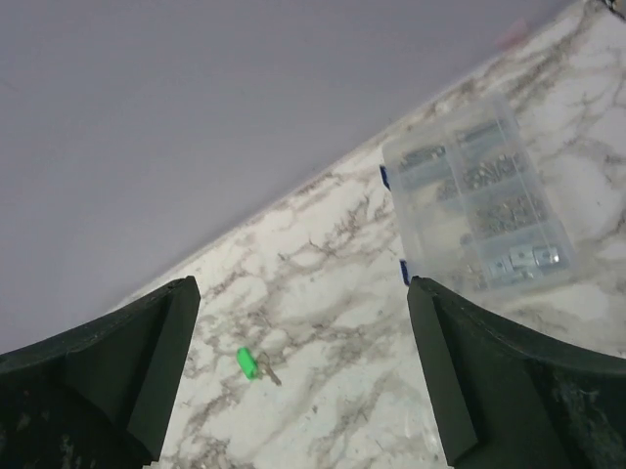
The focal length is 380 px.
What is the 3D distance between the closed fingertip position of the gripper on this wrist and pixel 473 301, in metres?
0.25

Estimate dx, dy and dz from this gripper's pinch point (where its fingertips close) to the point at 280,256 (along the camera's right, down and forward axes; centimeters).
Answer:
(-4.4, 0.7, 38.7)

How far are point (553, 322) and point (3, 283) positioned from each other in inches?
29.47

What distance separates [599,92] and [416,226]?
0.723 ft

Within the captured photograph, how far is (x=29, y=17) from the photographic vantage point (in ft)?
1.01

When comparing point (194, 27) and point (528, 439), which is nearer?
point (528, 439)

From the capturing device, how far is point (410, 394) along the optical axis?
14.78 inches

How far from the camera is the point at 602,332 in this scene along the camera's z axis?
308mm

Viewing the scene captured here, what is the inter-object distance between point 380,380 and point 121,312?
34.1 cm

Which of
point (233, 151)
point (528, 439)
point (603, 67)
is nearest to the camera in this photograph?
point (528, 439)

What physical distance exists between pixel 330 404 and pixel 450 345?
352mm

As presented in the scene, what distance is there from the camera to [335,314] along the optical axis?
453mm

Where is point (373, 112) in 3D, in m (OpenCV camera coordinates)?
(0.072, -0.158, 0.485)

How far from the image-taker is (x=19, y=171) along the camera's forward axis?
0.43 meters

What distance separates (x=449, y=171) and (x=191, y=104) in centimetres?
28.2

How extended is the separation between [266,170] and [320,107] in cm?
11.9

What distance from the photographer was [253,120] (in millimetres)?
451

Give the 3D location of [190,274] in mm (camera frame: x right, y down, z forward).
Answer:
(-209, 61, 637)

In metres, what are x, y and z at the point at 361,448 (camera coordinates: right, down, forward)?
(0.046, 0.214, 0.383)

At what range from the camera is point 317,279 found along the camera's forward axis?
0.48m

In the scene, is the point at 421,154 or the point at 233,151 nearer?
the point at 421,154

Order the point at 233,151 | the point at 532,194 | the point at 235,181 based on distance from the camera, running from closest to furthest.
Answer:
the point at 532,194
the point at 233,151
the point at 235,181

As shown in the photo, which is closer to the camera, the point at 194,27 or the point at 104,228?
the point at 194,27

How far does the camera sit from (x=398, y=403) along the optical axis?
0.38 meters

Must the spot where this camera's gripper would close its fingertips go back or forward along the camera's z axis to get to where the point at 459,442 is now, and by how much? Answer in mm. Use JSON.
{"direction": "back", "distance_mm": 51}

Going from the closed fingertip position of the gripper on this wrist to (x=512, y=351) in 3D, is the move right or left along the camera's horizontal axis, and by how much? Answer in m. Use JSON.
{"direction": "right", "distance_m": 0.045}

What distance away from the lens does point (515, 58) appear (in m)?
0.43
